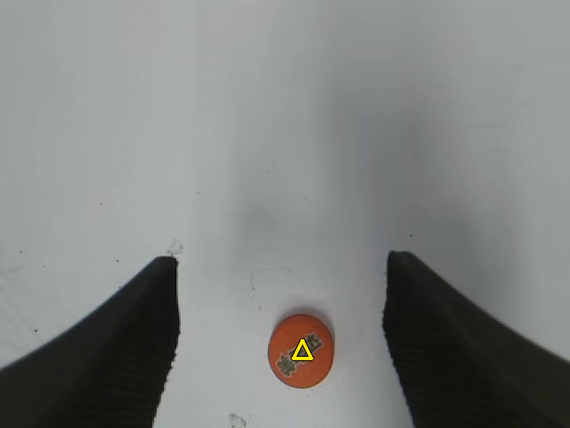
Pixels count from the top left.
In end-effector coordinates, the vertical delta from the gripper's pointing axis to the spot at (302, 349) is 0.053 m down.
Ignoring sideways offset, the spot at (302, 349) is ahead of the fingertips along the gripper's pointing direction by 0.033 m.
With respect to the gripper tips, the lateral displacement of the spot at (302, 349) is 0.008 m to the right.
